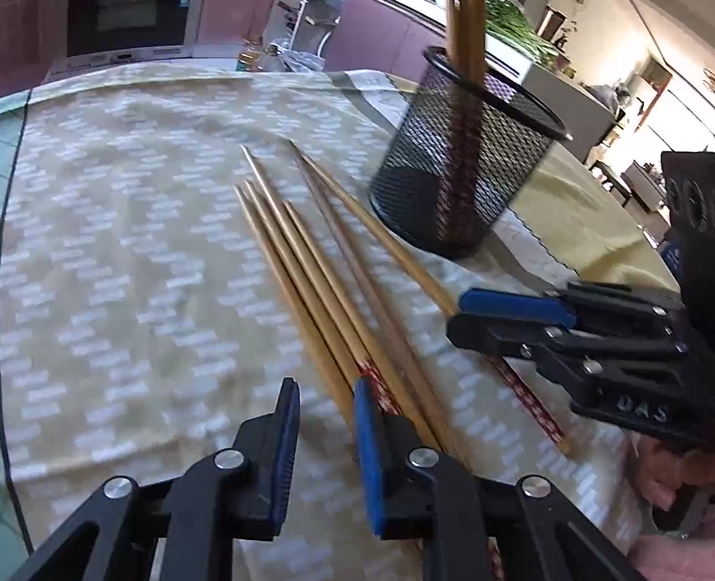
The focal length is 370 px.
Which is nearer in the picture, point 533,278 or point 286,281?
point 286,281

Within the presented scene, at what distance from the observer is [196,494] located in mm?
65

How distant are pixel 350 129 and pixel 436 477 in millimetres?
256

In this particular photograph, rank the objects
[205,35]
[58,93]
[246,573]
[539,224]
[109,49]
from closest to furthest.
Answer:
[246,573] < [58,93] < [539,224] < [109,49] < [205,35]

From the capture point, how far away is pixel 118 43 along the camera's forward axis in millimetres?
1477

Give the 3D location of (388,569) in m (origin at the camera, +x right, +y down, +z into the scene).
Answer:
(0.013, 0.098, 0.103)

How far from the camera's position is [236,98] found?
0.794ft

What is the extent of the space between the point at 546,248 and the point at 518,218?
0.03 meters

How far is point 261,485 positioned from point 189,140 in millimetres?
202

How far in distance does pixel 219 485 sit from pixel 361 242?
14.6cm

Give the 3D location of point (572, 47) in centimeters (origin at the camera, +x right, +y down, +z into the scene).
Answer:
(293.7, -318.7, 350.1)

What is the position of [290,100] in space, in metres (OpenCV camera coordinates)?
(-0.051, -0.151, 0.264)

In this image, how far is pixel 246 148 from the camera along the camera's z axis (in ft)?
0.69

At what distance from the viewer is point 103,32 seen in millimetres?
1356

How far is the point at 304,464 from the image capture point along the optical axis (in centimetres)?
11.8

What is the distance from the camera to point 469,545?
5.2 cm

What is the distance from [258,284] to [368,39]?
1.23 meters

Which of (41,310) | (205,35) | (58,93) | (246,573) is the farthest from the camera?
(205,35)

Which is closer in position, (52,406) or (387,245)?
(52,406)

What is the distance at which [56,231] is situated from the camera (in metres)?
0.13

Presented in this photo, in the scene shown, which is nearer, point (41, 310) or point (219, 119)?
point (41, 310)

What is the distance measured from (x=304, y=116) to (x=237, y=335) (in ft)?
0.63

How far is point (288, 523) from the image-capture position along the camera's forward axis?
10.3 centimetres
